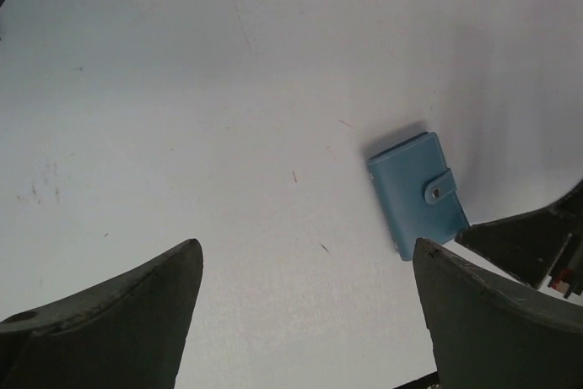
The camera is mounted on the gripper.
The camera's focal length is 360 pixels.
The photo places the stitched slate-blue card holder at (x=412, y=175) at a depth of 33.4 centimeters.
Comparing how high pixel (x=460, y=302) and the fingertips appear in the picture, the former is lower.
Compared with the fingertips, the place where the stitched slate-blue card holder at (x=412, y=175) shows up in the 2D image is higher.
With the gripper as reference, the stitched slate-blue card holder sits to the right.
